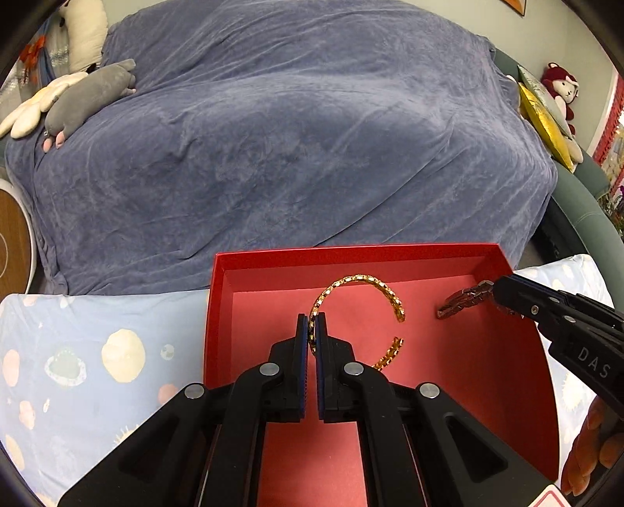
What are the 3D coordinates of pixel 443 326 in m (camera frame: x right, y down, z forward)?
(0.111, 0.055, 0.181)

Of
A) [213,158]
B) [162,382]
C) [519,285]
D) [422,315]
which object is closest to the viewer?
[519,285]

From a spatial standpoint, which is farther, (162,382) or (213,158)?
(213,158)

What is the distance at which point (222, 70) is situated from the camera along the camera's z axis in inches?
23.49

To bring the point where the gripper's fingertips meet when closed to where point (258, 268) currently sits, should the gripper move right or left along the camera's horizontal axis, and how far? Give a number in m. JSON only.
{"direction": "left", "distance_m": 0.038}

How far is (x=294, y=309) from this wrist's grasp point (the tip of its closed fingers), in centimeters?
5.2

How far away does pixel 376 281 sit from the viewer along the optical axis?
13.6 centimetres

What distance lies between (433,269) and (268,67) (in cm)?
82.4

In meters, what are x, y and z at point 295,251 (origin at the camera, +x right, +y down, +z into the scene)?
(-0.012, -0.007, 0.157)

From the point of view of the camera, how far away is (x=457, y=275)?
0.208 m

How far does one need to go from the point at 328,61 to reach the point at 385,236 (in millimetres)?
646

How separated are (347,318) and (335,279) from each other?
3.2 centimetres

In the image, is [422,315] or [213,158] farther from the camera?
[213,158]

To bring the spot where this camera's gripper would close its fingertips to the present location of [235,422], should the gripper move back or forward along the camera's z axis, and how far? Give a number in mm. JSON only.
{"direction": "back", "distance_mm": 78}

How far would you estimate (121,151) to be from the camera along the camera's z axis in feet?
1.392

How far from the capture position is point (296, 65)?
619 millimetres

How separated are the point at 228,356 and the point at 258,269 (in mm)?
65

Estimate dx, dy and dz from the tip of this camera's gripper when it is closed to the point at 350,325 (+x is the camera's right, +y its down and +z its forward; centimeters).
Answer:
(2.8, 1.3, 4.8)

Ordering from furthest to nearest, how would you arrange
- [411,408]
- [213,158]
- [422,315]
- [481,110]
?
[481,110]
[213,158]
[422,315]
[411,408]

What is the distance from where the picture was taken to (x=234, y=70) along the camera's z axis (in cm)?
59.7

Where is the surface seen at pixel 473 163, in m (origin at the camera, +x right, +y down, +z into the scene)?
(0.477, -0.294, 0.563)

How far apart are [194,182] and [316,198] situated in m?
0.315

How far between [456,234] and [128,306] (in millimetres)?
821

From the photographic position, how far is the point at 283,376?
79 mm

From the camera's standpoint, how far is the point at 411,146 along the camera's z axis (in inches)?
20.79

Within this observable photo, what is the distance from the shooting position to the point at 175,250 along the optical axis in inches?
25.54

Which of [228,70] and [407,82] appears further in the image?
[407,82]
